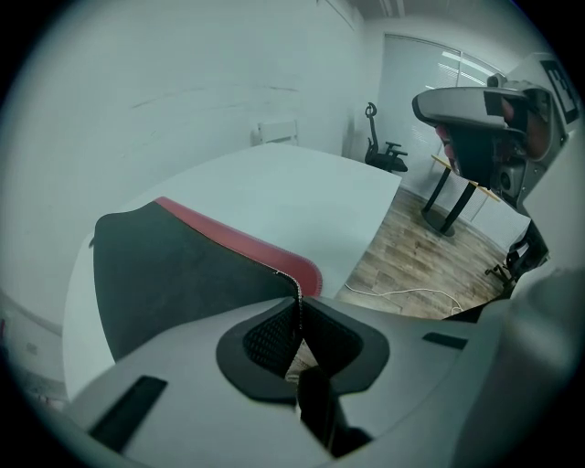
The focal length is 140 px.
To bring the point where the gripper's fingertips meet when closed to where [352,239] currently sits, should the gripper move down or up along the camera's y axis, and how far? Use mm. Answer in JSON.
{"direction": "up", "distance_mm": 43}

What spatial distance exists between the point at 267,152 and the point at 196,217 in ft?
1.341

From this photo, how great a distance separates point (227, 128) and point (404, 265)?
61.23 inches

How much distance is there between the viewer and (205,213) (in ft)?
0.741

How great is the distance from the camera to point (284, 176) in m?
0.323

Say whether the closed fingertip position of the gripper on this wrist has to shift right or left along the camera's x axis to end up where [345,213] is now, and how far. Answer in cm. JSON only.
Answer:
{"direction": "right", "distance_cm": 7.8}

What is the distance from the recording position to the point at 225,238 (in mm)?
176

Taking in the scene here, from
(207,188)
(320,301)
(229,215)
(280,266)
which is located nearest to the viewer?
(320,301)

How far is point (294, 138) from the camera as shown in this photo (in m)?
0.898

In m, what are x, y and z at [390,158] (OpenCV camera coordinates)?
(1.297, -0.980, 1.500)

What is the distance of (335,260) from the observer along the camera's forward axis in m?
0.161

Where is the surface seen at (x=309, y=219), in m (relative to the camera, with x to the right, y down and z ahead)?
(0.024, -0.018, 0.212)

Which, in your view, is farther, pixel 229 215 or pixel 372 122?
pixel 372 122

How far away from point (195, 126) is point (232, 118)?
201 millimetres

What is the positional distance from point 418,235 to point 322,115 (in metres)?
1.575

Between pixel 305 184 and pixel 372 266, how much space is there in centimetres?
97.2

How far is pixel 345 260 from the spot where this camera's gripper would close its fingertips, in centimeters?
7.6

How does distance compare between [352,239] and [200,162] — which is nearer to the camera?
[352,239]

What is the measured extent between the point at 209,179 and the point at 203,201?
123 mm

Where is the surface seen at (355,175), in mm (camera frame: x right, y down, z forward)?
(162, -150, 334)

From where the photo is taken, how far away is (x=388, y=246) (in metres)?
1.112

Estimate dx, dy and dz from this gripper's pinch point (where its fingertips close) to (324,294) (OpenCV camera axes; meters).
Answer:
(0.023, 0.011, 0.021)

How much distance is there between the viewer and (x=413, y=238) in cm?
118.2

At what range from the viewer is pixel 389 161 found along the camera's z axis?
148.6 centimetres

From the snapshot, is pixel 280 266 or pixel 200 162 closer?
pixel 280 266

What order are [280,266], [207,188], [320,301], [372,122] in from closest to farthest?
[320,301]
[280,266]
[207,188]
[372,122]

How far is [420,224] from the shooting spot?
134.0cm
